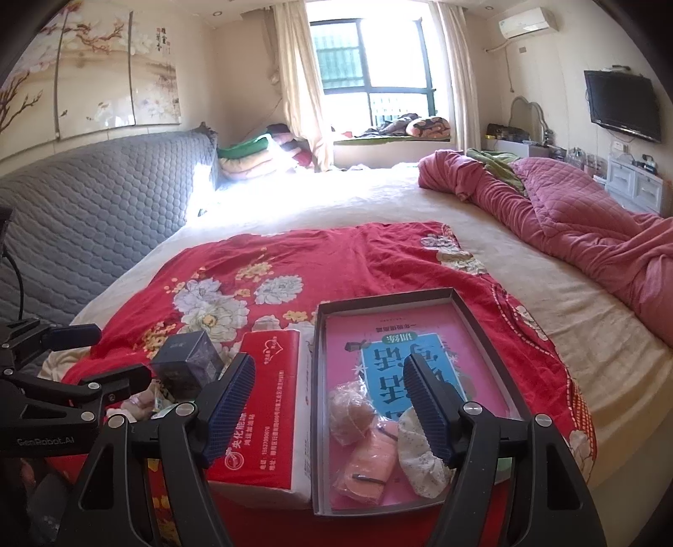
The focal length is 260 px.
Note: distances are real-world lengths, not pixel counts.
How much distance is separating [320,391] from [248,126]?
2964 millimetres

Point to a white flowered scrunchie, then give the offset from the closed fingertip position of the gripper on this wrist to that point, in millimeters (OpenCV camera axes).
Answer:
[421, 455], offset (83, 120, 68)

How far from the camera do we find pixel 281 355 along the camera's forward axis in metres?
0.254

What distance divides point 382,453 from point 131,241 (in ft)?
3.722

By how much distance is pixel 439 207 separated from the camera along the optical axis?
0.862 m

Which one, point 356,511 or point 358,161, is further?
point 358,161

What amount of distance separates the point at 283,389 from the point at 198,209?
1.493 m

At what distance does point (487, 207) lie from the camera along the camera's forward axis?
29.31 inches

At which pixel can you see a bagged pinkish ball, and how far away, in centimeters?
(351, 410), 22.4 centimeters

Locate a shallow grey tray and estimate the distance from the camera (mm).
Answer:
(387, 297), 405 mm

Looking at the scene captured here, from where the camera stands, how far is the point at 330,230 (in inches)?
29.95

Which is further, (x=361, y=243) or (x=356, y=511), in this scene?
(x=361, y=243)

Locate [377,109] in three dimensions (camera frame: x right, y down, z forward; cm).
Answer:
(64.2, -248.2, 294.4)

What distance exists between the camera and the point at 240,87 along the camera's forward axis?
2.141 m

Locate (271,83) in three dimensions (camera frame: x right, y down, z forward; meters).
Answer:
(-0.664, -2.240, 2.143)

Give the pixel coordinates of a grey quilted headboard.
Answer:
(105, 198)

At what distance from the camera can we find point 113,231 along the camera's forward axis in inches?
28.91

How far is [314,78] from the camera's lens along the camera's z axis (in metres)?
2.028

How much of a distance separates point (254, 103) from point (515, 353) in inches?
122.57

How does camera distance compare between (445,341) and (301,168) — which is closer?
(445,341)

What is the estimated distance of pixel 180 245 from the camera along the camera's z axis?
0.879m
